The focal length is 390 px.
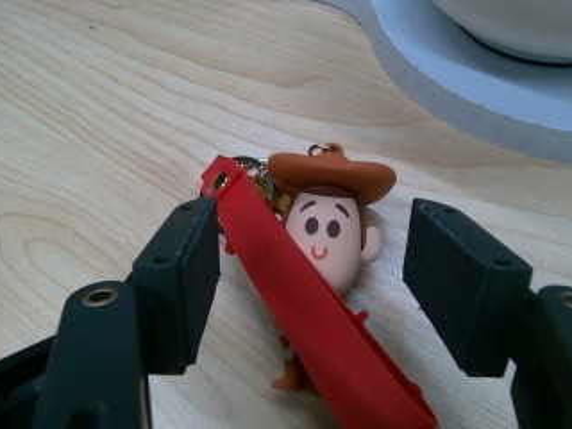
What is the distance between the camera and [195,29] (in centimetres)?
20.4

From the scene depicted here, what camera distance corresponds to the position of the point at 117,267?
0.457 ft

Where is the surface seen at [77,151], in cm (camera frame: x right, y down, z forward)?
(-9.2, -2.8, 17.0)

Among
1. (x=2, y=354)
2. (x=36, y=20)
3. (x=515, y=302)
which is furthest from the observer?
(x=36, y=20)

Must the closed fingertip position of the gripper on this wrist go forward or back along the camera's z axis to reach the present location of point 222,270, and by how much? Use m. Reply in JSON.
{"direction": "forward", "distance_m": 0.022}

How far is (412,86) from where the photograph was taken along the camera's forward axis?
0.523ft

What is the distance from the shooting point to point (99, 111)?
0.595ft

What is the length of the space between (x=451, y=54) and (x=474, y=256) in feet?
0.373

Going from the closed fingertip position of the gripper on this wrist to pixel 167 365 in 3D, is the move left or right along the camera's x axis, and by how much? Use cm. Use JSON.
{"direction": "left", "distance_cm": 3.0}

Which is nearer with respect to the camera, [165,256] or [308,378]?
[165,256]

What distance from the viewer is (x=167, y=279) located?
69 millimetres

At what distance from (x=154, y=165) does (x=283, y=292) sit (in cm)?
8.8

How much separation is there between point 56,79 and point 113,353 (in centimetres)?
19.3

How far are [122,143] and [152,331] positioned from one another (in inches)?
4.76

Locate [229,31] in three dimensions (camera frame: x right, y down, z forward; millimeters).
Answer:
(-29, -95, 201)

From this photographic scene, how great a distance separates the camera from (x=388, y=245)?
132 millimetres

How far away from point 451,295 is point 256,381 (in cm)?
6.5

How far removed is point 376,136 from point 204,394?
111 mm

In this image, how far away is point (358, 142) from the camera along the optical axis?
155 millimetres

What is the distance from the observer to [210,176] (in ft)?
0.466

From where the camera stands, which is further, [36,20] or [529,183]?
[36,20]

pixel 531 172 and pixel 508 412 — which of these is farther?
pixel 531 172

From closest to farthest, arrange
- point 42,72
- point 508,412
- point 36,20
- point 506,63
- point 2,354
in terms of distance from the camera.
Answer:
point 508,412, point 2,354, point 506,63, point 42,72, point 36,20

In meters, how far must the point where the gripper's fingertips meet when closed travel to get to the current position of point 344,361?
0.036

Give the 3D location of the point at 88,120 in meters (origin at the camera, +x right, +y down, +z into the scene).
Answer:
(-0.092, -0.044, 0.179)

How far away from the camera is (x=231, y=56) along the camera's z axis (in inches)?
7.49

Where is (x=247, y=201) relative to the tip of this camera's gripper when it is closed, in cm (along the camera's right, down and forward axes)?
(-2.0, -1.1, 1.3)
